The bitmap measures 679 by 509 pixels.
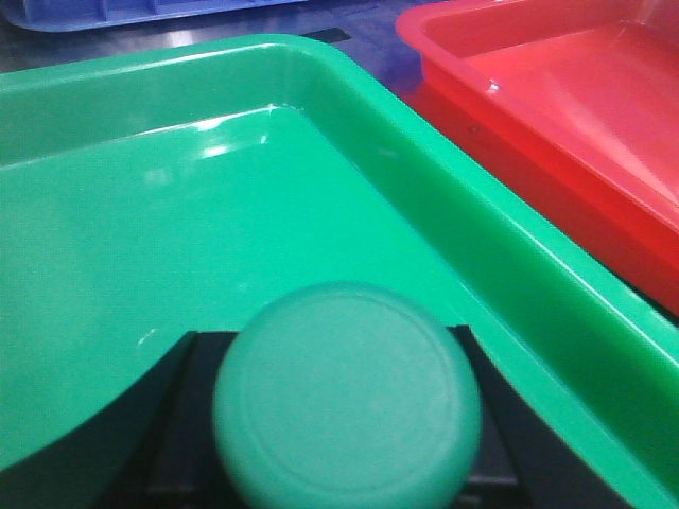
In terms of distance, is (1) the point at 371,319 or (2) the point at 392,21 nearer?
(1) the point at 371,319

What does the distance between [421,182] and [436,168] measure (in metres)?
0.011

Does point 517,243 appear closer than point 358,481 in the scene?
No

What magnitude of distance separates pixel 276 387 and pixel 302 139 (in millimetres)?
193

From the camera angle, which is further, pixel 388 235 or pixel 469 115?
pixel 469 115

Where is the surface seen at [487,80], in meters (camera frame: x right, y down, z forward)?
(0.076, -0.071, 0.247)

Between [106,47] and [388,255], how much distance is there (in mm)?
209

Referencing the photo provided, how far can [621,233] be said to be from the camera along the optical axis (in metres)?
0.202

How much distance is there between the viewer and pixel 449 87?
25.8 centimetres

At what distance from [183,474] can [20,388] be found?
0.109 metres

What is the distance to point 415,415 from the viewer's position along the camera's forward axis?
2.73 inches

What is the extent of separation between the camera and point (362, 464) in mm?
64

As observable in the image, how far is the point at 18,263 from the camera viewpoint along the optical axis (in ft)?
0.609

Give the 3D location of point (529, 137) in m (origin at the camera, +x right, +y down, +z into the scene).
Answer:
(0.087, -0.040, 0.224)

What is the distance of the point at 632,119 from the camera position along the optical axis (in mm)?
302

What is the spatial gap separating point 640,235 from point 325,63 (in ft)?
0.496

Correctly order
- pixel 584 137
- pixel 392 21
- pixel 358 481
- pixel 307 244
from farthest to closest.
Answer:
pixel 392 21, pixel 584 137, pixel 307 244, pixel 358 481

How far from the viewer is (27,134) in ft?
0.721

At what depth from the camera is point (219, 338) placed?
9.7cm

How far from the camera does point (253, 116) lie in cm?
26.4

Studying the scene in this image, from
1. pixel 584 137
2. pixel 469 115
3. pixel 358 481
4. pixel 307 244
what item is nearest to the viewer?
pixel 358 481

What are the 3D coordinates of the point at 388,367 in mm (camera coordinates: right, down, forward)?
(9, 19, 75)

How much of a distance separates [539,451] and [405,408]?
0.79 inches
